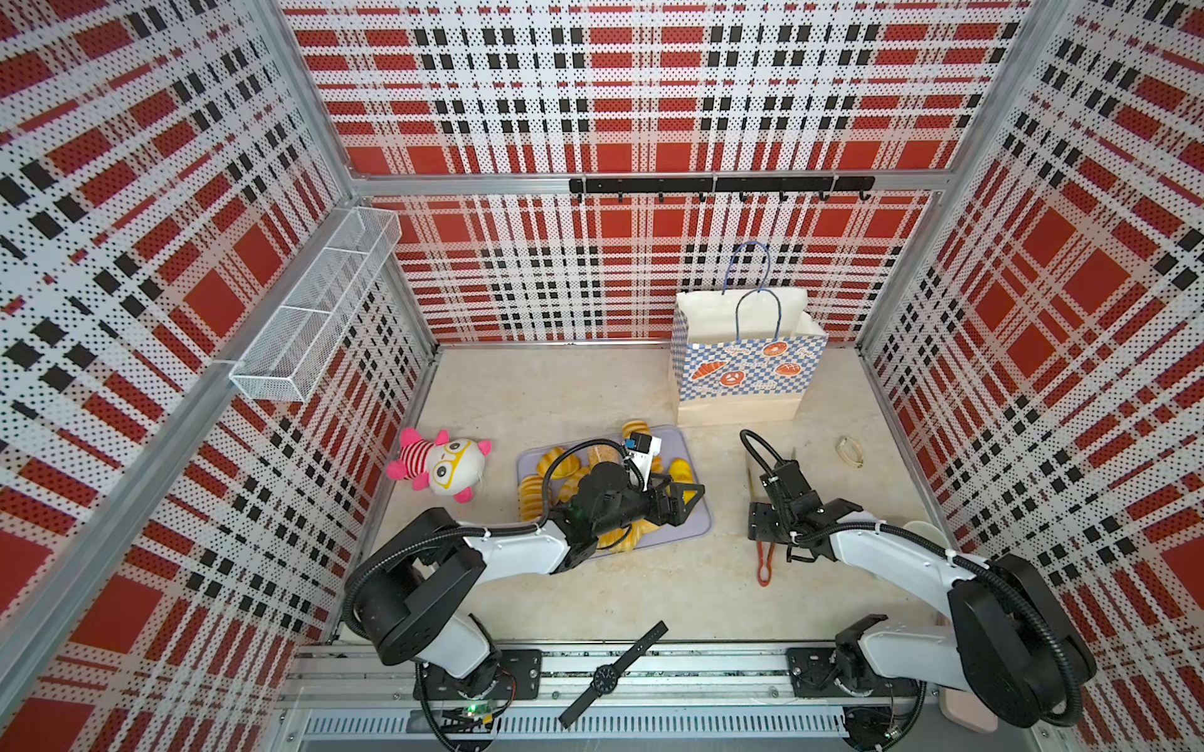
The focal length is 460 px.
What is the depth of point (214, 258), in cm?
63.1
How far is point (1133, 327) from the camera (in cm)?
60.7
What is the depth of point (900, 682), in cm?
73.2
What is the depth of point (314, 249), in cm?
79.1
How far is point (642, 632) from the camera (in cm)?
79.3
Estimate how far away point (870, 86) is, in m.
0.796
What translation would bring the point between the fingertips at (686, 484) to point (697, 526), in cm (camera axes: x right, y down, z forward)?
3.2, 10.2, 8.6
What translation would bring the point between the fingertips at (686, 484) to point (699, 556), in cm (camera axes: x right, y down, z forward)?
3.2, 15.0, 5.5
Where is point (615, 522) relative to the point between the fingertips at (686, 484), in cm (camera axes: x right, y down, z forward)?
-12.3, 3.9, -10.4
